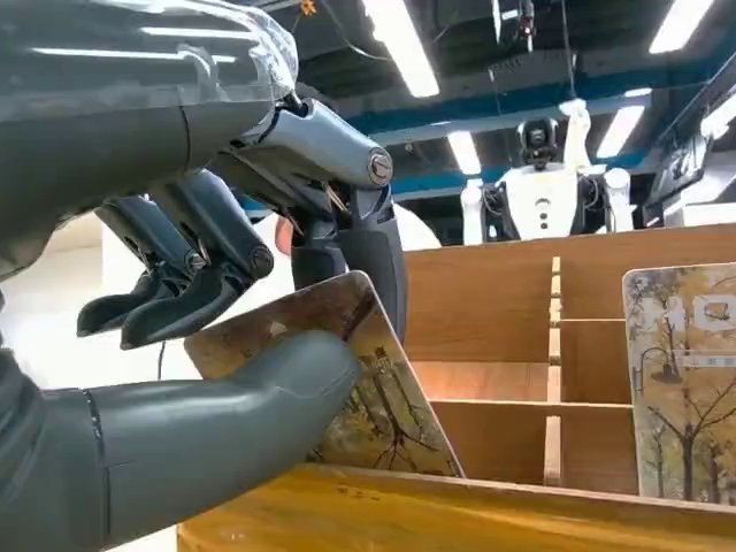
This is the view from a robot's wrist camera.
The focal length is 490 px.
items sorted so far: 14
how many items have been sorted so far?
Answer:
14 items have been sorted so far.
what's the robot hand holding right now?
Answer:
a card with trees on it
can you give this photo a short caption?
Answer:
robot hand at work in a lab
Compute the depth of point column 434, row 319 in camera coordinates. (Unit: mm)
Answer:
About 273 mm from the camera.
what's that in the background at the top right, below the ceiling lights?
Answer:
a white and black robot
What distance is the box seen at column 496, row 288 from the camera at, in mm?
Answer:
Looks like 261 mm.
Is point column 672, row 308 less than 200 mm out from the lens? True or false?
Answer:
true
